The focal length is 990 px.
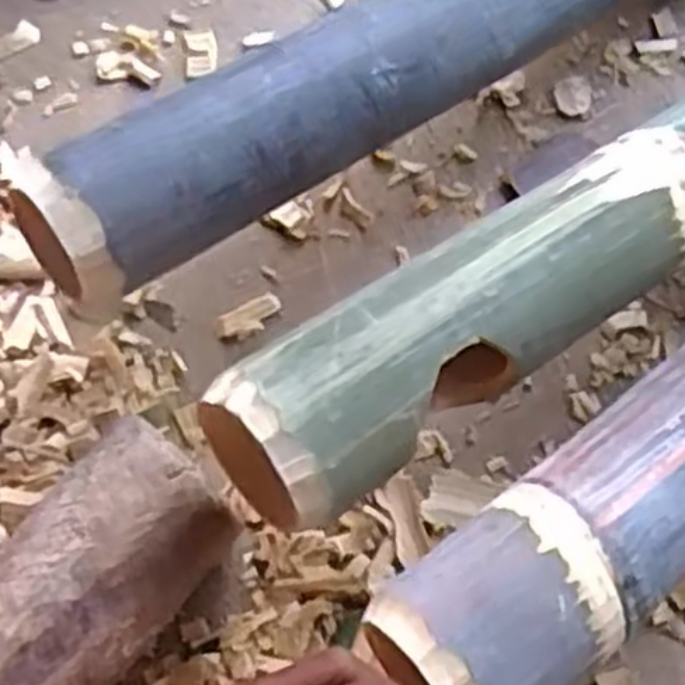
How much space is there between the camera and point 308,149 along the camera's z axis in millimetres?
423

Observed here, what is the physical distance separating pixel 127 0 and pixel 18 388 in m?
0.24

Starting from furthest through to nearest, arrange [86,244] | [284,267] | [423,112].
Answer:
1. [284,267]
2. [423,112]
3. [86,244]

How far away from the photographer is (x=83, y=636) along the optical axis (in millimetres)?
392

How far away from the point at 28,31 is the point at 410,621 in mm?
411

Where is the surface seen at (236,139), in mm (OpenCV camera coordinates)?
(-43, -83, 405)

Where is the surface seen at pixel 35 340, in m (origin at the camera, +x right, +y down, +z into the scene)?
(-0.147, -0.003, 0.497)

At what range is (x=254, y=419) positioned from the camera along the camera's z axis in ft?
1.12

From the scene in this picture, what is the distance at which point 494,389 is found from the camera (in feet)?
1.32

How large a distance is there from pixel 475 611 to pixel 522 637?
17 mm

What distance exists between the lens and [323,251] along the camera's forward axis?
51.8cm

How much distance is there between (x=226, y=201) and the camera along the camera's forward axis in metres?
0.41

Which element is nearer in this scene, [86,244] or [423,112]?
[86,244]

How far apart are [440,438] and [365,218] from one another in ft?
0.41

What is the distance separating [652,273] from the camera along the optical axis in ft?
1.32

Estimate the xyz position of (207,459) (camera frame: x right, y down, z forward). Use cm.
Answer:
(-6.2, 5.4, 48.1)

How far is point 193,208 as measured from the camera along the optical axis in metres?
0.40

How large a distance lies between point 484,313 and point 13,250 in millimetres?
267

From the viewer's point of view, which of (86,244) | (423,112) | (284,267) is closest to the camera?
(86,244)

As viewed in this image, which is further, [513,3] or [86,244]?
[513,3]

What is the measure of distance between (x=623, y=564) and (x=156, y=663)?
213mm

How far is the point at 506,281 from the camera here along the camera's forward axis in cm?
37.5
